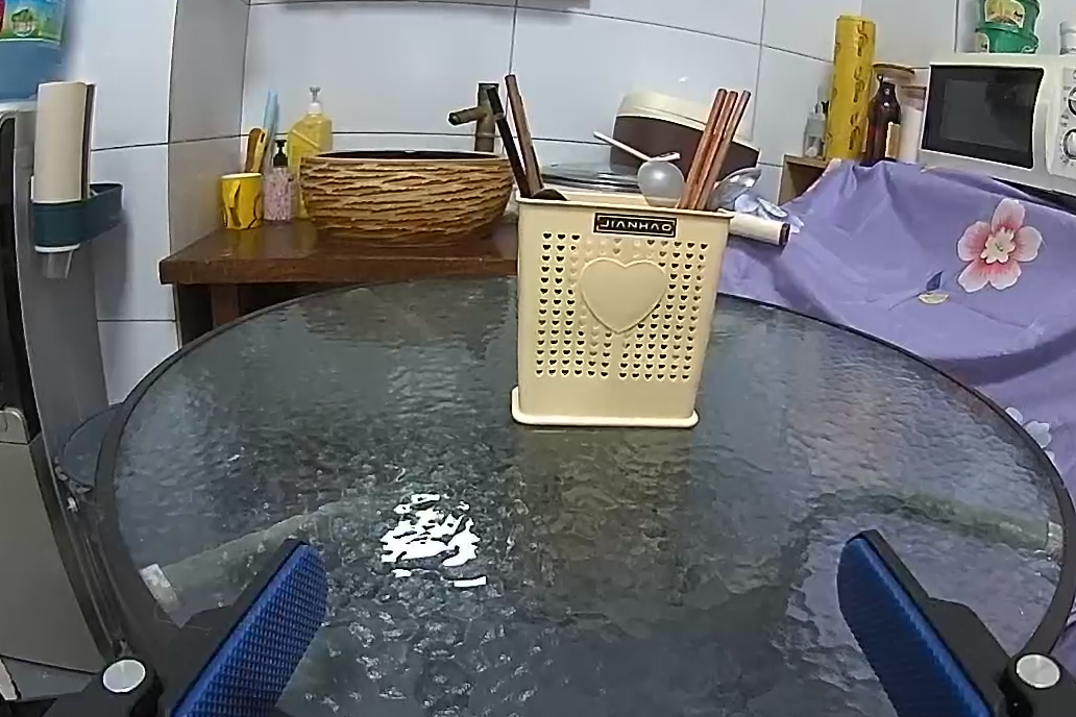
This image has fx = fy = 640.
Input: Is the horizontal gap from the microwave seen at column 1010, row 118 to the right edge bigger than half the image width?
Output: no
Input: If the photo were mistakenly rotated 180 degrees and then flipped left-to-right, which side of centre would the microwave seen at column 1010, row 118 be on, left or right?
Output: right
